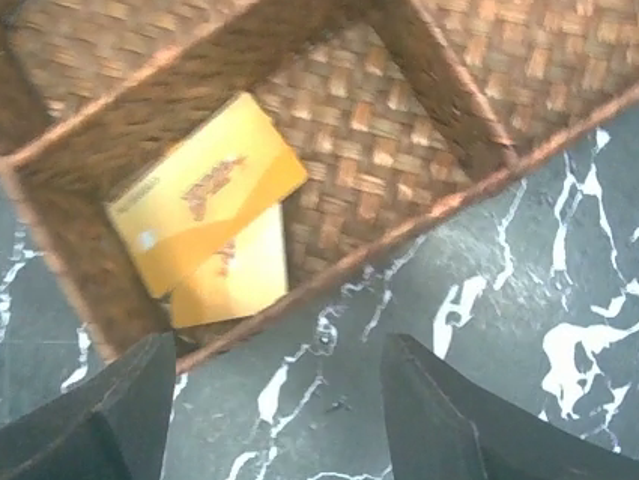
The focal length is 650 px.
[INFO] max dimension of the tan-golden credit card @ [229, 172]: 8.6 cm
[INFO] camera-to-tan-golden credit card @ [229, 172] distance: 27.9 cm
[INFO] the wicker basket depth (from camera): 29.9 cm
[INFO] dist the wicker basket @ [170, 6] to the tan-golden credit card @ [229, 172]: 8.7 cm
